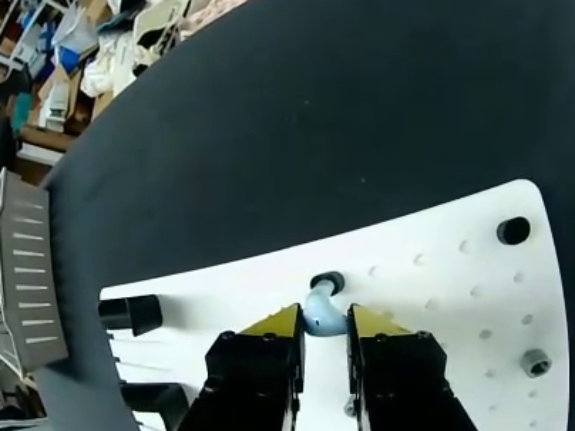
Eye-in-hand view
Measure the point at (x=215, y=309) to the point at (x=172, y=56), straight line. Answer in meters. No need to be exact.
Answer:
Around 0.20 m
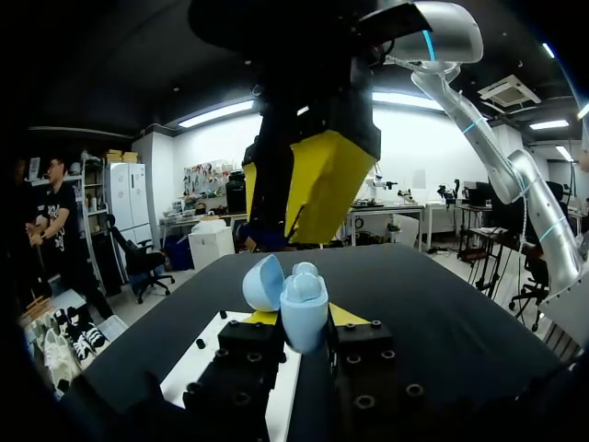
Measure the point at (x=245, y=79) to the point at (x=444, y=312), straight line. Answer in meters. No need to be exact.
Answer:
Around 3.55 m
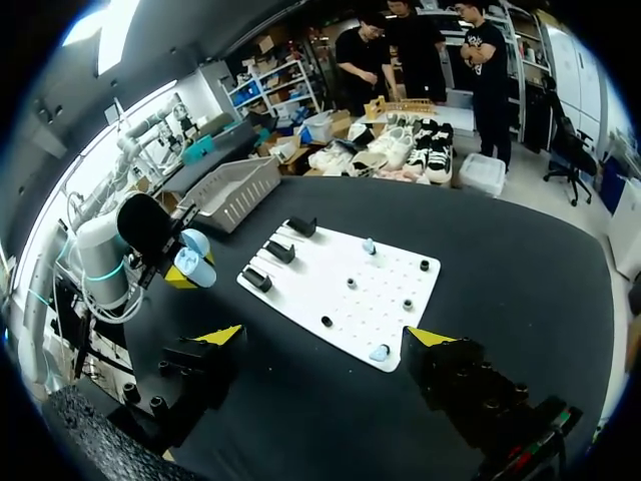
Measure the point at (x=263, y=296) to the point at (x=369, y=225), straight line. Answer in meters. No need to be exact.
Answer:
Around 0.21 m
